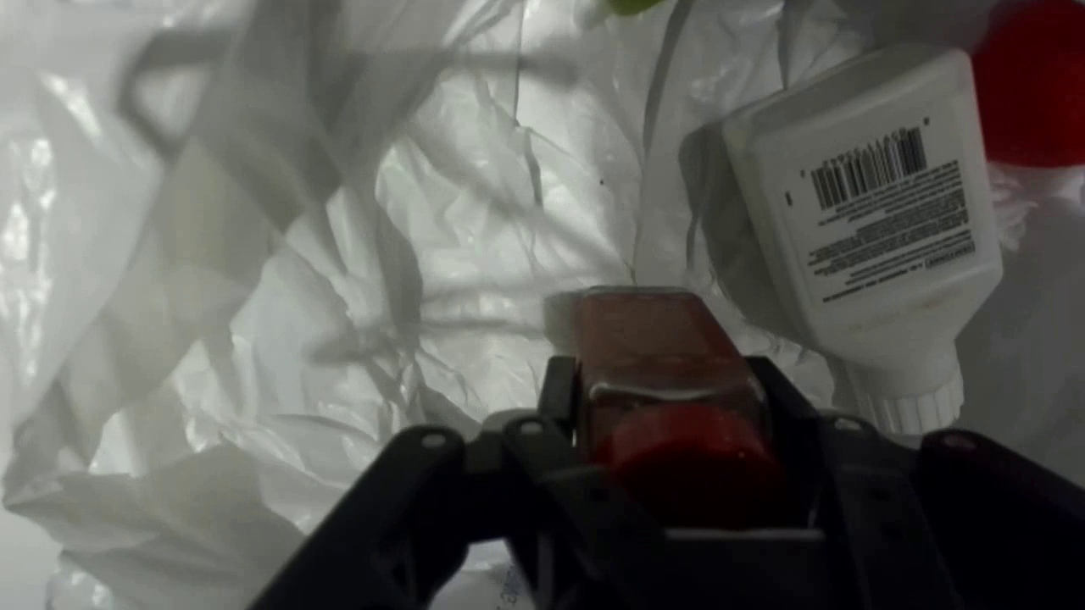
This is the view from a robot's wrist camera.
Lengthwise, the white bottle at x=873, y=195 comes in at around 9 centimetres.
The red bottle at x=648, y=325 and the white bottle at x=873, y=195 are 7 centimetres apart.
